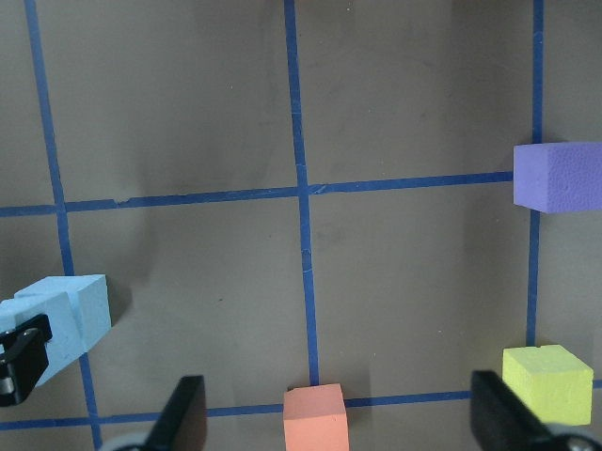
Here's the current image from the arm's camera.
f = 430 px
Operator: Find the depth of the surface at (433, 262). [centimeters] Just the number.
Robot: 45.5
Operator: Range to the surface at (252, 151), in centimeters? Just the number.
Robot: 43.1
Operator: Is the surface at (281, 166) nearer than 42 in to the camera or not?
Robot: yes
